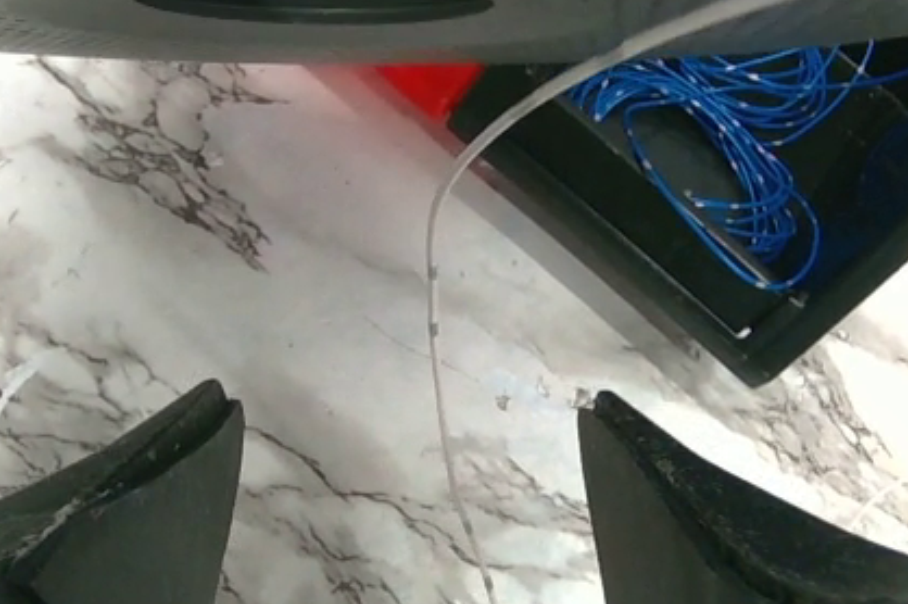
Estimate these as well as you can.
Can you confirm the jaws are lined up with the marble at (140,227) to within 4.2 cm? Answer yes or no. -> no
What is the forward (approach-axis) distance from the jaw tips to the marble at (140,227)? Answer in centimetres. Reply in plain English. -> The approach-axis offset between the TCP and the marble at (140,227) is 9.3 cm.
